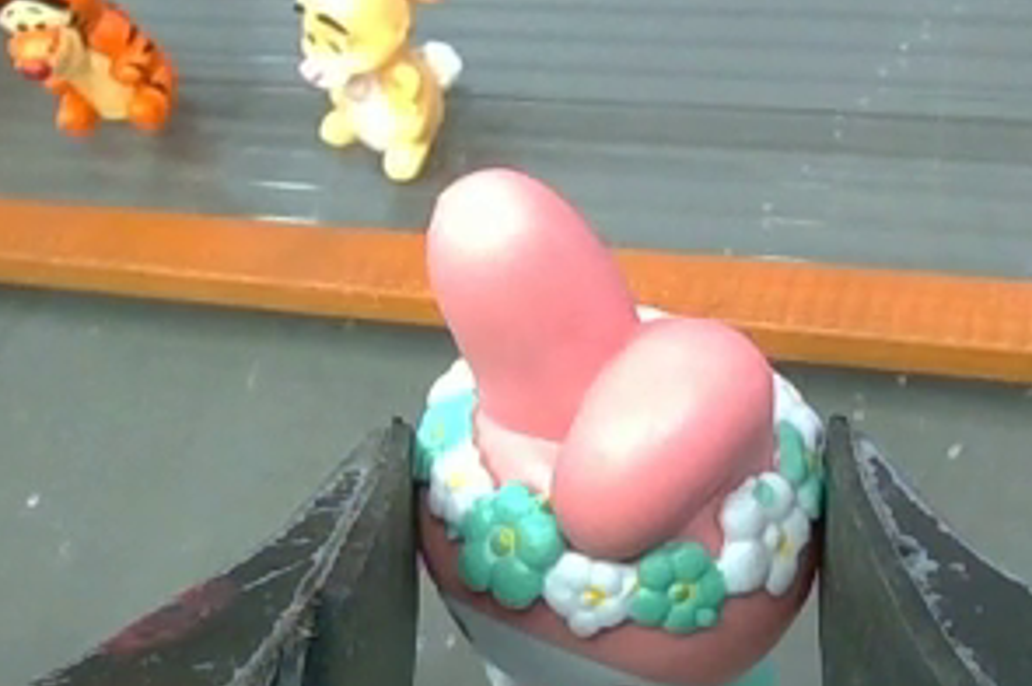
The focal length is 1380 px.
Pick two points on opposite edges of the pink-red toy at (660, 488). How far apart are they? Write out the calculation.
Actual size ≈ 3.9 cm
Edges: (428, 488), (820, 488)
Size in the image = 820 - 428 = 392 px
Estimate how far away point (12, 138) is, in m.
0.36
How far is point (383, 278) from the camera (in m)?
0.29
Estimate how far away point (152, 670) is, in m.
0.08
